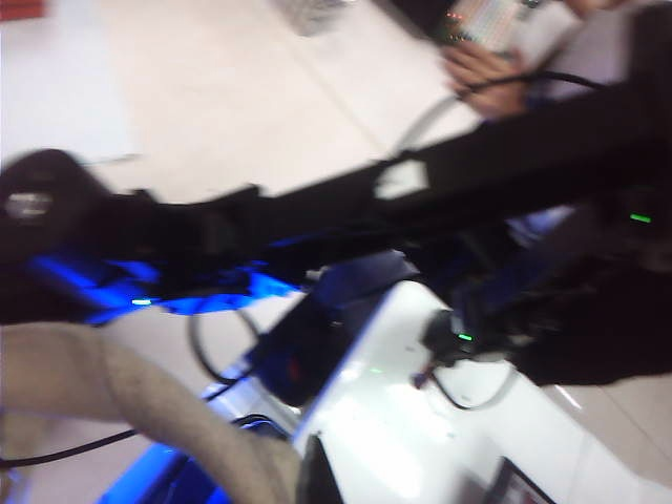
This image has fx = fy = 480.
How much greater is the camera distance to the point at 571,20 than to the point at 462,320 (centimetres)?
56 centimetres, approximately.
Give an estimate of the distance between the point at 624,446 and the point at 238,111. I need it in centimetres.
~215 centimetres
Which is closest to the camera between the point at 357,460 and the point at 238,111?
The point at 357,460.
